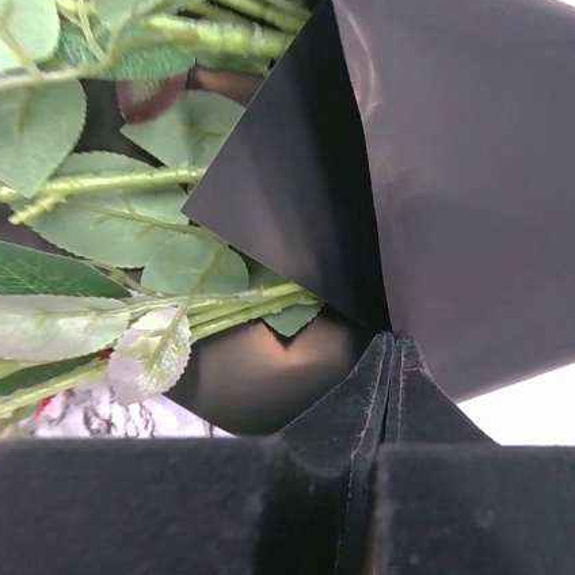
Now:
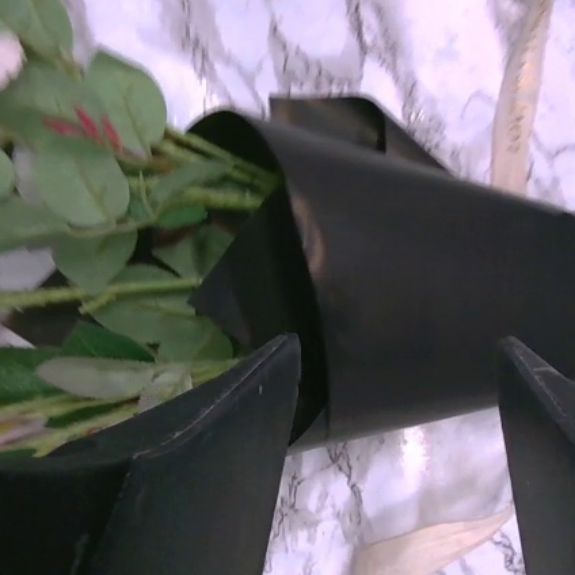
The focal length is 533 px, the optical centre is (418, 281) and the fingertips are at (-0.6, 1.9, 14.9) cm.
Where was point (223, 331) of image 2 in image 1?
[232, 250]
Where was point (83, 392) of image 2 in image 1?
[14, 351]
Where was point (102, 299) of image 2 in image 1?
[44, 202]
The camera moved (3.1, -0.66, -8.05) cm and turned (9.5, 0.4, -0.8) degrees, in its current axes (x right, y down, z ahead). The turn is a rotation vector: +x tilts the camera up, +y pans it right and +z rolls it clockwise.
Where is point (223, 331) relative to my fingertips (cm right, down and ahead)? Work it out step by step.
In image 1: (232, 250)
Lens distortion: small
With the camera's turn undone = (232, 250) rotated by (-9.5, -0.4, 0.8) degrees = (227, 336)
Parallax in y = 336 - 331 = 5 px, too small to triangulate
Estimated depth ≈ 24.8 cm
Right of the camera = (x - centre x) * depth / focal length = (223 - 418) * 24.8 / 533 = -9.1 cm
Down from the camera = (y - centre y) * depth / focal length = (331 - 281) * 24.8 / 533 = 2.3 cm
Offset = (right, down, depth) - fingertips = (-9.1, 2.3, 24.8) - (-0.6, 1.9, 14.9) = (-8.5, 0.4, 9.9) cm
Would closing now pinch that exact spot? no
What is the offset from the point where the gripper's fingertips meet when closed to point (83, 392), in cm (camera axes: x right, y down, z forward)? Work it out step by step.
In image 1: (14, 351)
Lens distortion: small
With the camera's turn undone = (14, 351) rotated by (-9.5, -0.4, 0.8) degrees = (-8, 438)
Parallax in x = -8 - 83 = -91 px
Pixels from centre = -8 - 418 = -426 px
Depth = (focal length * move right - pixels from centre * move ahead) / parallax = (533 * 3.1 - (-426) * (-8.05)) / (-91) = (1652.3 - 3429.3) / (-91) = -1777 / (-91) = 19.5 cm
Right of the camera ≈ -12.4 cm
Down from the camera ≈ 4.1 cm
Offset = (right, down, depth) - fingertips = (-12.4, 4.1, 19.5) - (-0.6, 1.9, 14.9) = (-11.8, 2.2, 4.6) cm
Would closing now pinch that exact spot? no
